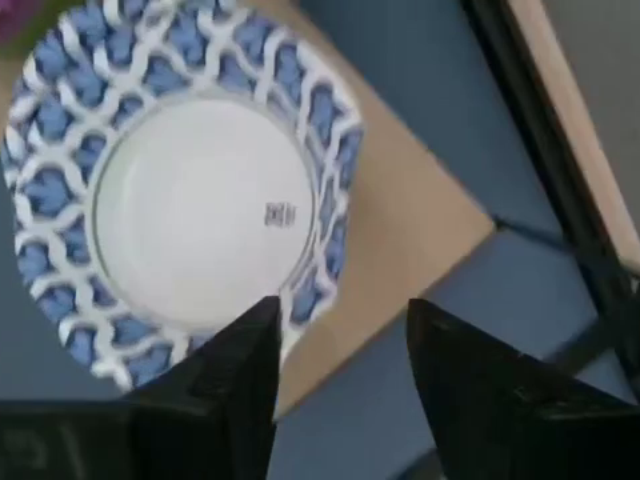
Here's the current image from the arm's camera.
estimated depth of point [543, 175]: 0.312 m
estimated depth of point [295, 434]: 0.367 m
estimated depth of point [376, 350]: 0.350 m
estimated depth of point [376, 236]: 0.292 m
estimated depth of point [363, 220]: 0.292 m
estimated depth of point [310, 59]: 0.204 m
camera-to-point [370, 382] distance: 0.356 m
